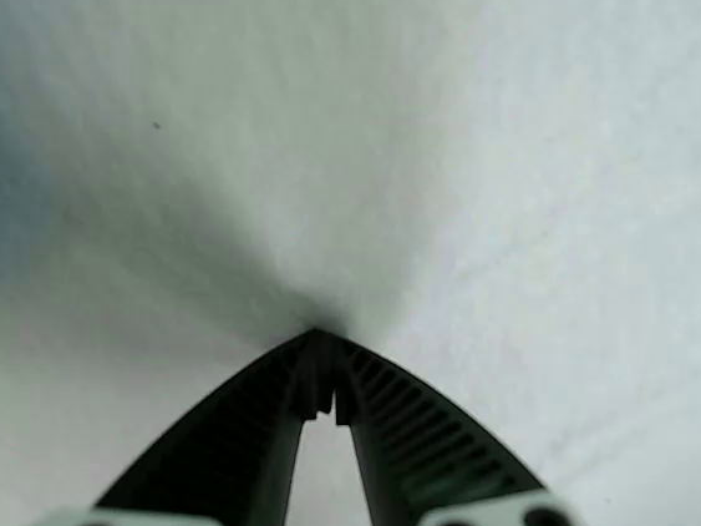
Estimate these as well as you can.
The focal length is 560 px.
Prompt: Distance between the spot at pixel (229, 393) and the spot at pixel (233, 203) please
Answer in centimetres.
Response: 4.2 centimeters

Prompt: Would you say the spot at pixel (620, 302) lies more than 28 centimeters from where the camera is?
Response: no

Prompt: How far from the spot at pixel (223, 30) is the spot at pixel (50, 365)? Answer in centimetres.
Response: 9.7 centimeters

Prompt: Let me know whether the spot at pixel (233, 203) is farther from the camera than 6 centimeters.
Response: yes

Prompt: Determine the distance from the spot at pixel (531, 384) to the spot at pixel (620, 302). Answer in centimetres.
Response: 3.4 centimeters

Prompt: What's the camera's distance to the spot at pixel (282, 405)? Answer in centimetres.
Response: 10.4 centimeters

